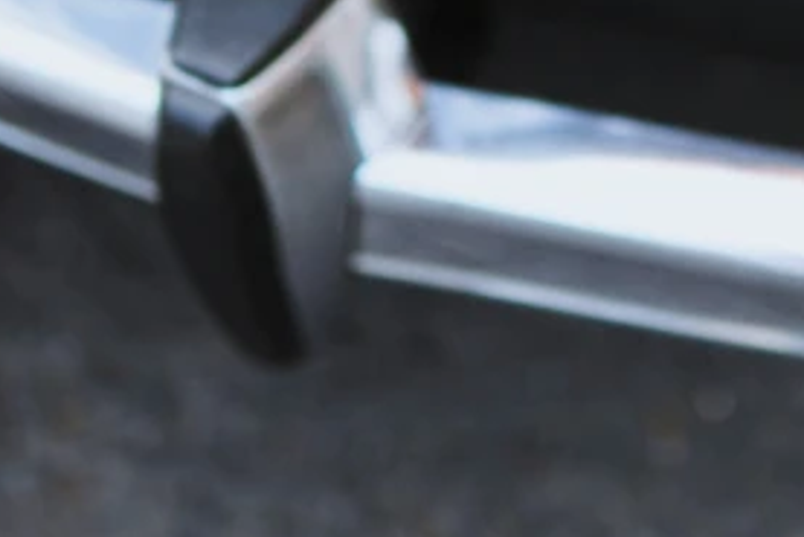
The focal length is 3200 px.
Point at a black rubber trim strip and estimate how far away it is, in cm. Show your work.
Pixel: (224, 224)
Opposite edges: (169, 82), (277, 364)
Apparent span = sqrt((277 - 169)^2 + (364 - 82)^2) = 302 px
Actual span: about 9.0 cm
Depth = focal length * actual span / apparent span = 3200 * 9.0 / 302 = 95.4 cm
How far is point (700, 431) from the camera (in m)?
1.22
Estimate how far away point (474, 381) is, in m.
1.23
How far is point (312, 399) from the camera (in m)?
1.23
